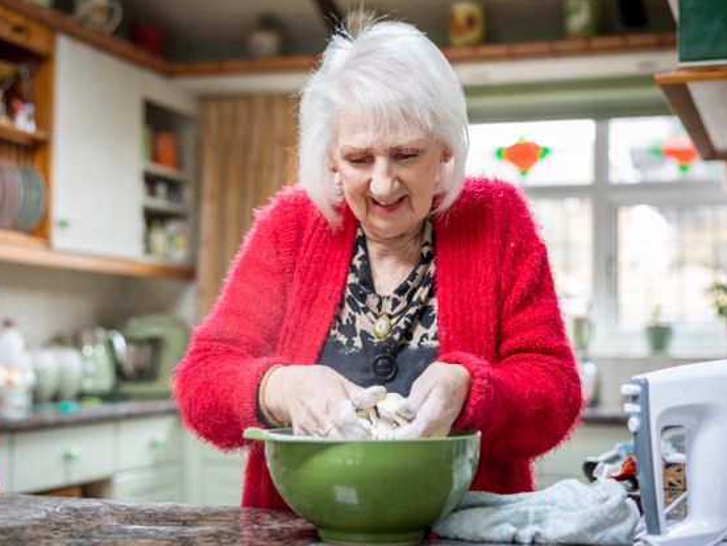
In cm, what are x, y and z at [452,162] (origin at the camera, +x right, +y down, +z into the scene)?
(13, -16, 156)

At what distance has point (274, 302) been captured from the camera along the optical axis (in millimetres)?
1592

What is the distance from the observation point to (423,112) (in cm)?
143

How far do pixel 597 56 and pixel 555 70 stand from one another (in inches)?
10.7

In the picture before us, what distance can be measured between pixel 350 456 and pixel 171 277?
12.2 feet

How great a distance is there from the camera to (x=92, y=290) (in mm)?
4739

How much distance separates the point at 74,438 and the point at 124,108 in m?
1.45

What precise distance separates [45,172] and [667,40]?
2.35 metres

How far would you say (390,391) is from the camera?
5.03ft

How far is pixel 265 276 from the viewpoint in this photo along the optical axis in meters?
1.60

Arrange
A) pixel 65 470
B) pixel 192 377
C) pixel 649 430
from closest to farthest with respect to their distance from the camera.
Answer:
pixel 649 430 → pixel 192 377 → pixel 65 470

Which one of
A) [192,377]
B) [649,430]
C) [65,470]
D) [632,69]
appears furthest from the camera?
[632,69]

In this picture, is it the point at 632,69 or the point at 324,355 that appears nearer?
the point at 324,355

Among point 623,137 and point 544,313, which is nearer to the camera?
point 544,313

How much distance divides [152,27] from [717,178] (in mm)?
2578

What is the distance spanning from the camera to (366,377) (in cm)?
155

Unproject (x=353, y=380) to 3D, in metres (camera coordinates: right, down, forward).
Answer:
(-0.01, 0.16, 1.56)

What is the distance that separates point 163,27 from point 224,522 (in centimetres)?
399

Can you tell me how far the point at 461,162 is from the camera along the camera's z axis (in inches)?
61.1

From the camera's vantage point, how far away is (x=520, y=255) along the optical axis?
1.55 m

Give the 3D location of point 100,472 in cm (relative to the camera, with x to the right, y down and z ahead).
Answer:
(-89, 68, 357)

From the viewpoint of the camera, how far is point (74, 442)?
340cm

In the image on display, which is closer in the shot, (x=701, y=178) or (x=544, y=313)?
(x=544, y=313)
